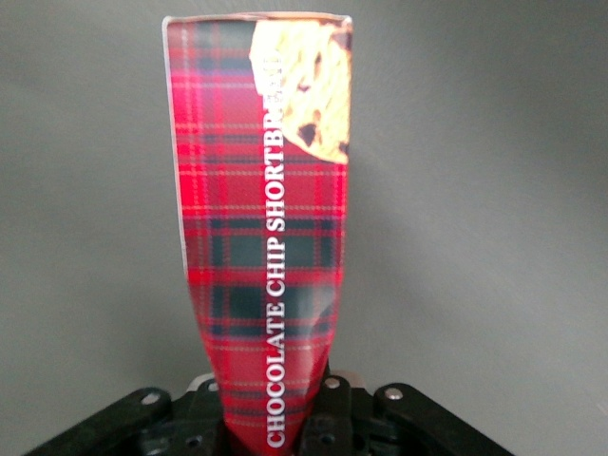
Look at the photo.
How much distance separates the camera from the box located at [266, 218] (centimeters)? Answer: About 8.9 centimeters
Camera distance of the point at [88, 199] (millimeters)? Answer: About 227 millimeters
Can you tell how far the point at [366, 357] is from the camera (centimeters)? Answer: About 24.9 centimeters
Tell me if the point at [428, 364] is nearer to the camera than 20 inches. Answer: Yes
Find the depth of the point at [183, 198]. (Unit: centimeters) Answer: About 8.9 centimeters
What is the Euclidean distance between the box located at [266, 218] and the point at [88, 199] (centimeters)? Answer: About 18.7 centimeters
